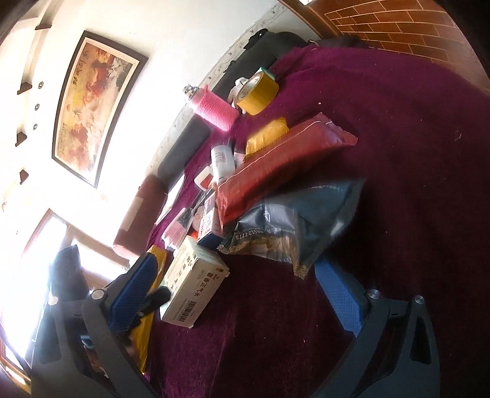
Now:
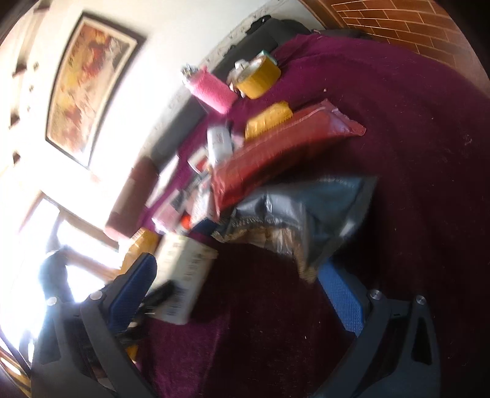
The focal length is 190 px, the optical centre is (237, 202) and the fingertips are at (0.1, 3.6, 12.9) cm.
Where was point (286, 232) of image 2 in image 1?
[285, 240]
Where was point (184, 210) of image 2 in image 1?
[191, 226]
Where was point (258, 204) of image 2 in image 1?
[257, 215]
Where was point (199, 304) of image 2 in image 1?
[206, 314]
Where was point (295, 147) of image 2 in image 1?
[291, 161]
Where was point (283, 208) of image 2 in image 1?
[280, 216]
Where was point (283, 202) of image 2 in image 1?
[279, 211]
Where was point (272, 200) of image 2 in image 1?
[269, 210]
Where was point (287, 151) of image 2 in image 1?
[283, 165]
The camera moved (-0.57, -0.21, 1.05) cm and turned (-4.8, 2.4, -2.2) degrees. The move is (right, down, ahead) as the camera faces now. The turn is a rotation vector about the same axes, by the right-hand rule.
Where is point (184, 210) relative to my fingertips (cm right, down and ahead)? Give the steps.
Same point in image 1: (191, 226)
Lens distortion: small
Corrected for the turn = (191, 226) rotated by (4.8, -2.4, 2.2) degrees = (182, 208)
Parallax in x = 182 - 184 = -2 px, too small to triangulate
Estimated depth ≈ 27.7 cm
Right of the camera ≈ -7.9 cm
Down from the camera ≈ 1.2 cm
Offset = (right, down, depth) - fingertips = (-7.9, 1.2, 27.7) - (0.1, 3.6, 12.9) = (-8.0, -2.4, 14.8) cm
Between the fingers? no
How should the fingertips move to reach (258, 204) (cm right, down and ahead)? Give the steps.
Same point in image 1: (257, 215)
Lens distortion: small
Corrected for the turn = (257, 215) rotated by (4.8, -2.4, 2.2) degrees = (249, 200)
Parallax in x = 249 - 258 = -9 px, too small to triangulate
Estimated depth ≈ 13.0 cm
Right of the camera = (x - centre x) · depth / focal length = (258 - 237) · 13.0 / 190 = 1.4 cm
Down from the camera = (y - centre y) · depth / focal length = (204 - 202) · 13.0 / 190 = 0.1 cm
Offset = (right, down, depth) - fingertips = (1.4, 0.1, 13.0) - (0.1, 3.6, 12.9) = (1.3, -3.5, 0.1) cm
Between the fingers? no
